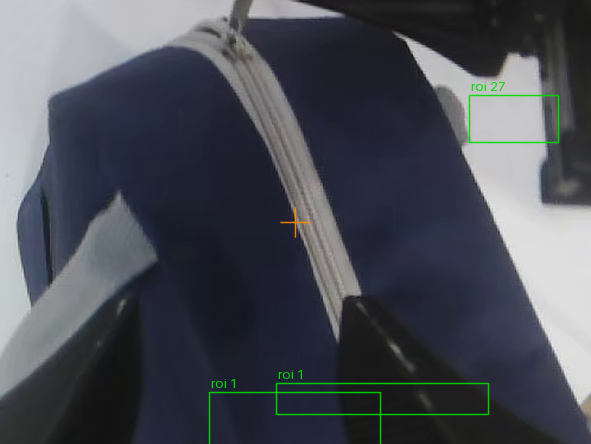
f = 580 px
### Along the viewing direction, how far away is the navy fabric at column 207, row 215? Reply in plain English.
142 millimeters or so.

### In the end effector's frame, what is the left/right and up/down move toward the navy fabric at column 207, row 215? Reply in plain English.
Move 9 millimeters left and 18 millimeters up to align with the navy fabric at column 207, row 215.

